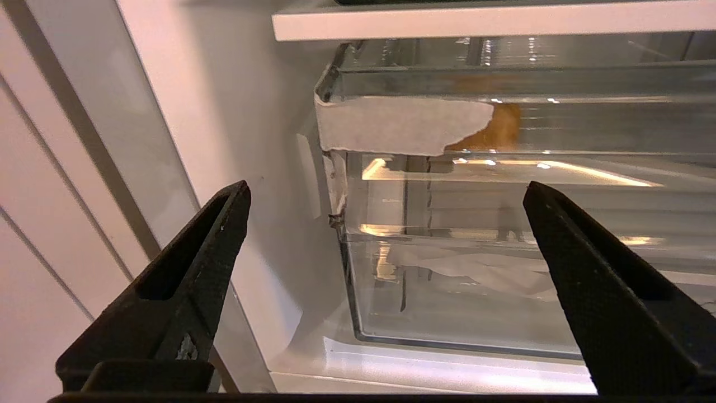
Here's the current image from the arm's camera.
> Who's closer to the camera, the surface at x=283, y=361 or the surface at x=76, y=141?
the surface at x=76, y=141
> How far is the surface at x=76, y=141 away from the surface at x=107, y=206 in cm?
roughly 3.3 cm
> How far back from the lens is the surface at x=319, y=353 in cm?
roughly 19.6 cm
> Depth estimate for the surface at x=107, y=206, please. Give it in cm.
roughly 17.3 cm
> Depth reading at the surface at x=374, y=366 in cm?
roughly 19.1 cm
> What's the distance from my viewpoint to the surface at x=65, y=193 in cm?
roughly 17.0 cm
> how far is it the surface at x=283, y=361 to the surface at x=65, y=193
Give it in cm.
roughly 13.5 cm
